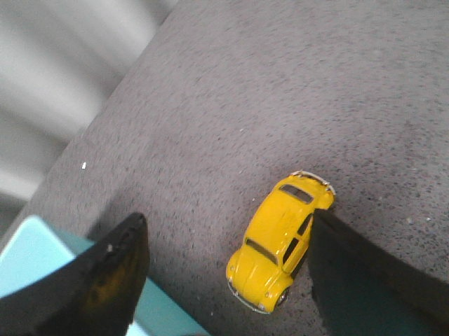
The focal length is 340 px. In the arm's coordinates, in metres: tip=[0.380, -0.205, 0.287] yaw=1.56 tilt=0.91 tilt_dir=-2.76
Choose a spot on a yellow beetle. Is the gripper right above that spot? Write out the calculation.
Yellow beetle: pixel (276, 237)
Spot straight below the gripper: (317, 296)
Error right in the image ≈ -0.017 m
Error up in the image ≈ 0.035 m
Image right, in the arm's axes = (cos(yaw), sin(yaw)) = (cos(1.56), sin(1.56)) = (0.011, 1.000)
Image up, in the arm's axes = (-sin(yaw), cos(yaw)) = (-1.000, 0.011)
Move = error right * image right + error up * image up = -0.017 * (0.011, 1.000) + 0.035 * (-1.000, 0.011) = (-0.035, -0.017) m
New position = tip + move = (0.380, -0.205) + (-0.035, -0.017) = (0.345, -0.222) m
Distance to move = sqrt((-0.035)^2 + (-0.017)^2) = 0.039 m
Lined up (within 0.02 m)? 0.039 >= 0.02, so no
